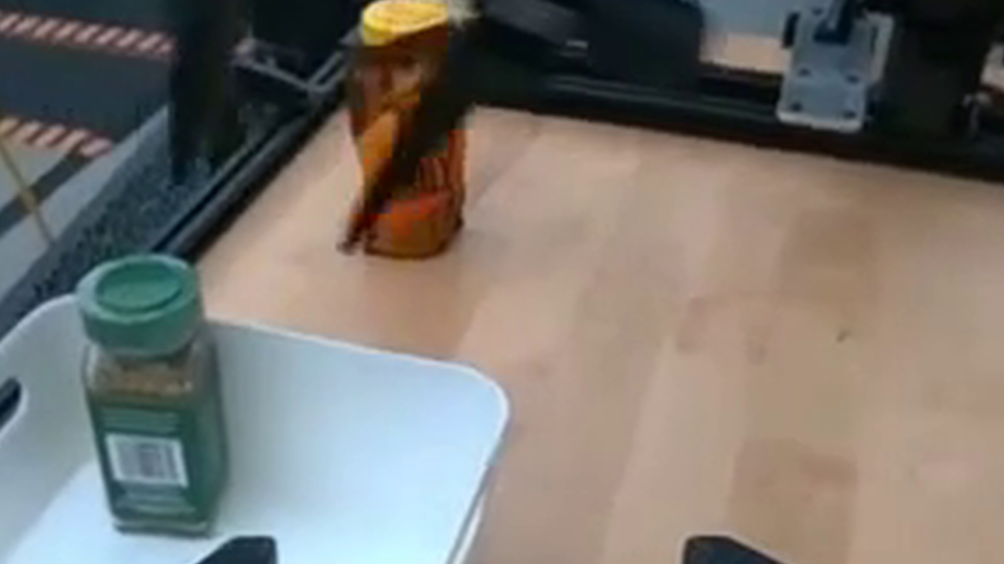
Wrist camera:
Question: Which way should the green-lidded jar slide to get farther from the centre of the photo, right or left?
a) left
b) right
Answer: a) left

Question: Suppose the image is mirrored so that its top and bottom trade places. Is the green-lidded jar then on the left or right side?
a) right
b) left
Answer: b) left

